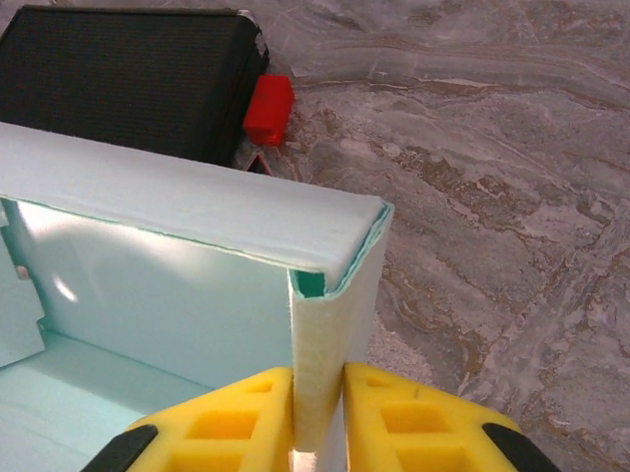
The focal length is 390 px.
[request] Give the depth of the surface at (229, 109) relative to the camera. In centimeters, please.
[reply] It's roughly 34.6 centimeters from the lens.
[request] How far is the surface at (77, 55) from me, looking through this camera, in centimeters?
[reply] Roughly 38.7 centimeters from the viewpoint.
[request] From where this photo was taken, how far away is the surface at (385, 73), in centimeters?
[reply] Approximately 38.4 centimeters.
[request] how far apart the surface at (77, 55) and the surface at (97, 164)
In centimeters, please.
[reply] It comes to 38.1 centimeters.
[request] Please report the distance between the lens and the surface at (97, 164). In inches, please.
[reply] The depth is 3.8 inches.
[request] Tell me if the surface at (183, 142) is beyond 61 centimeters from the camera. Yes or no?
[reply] no
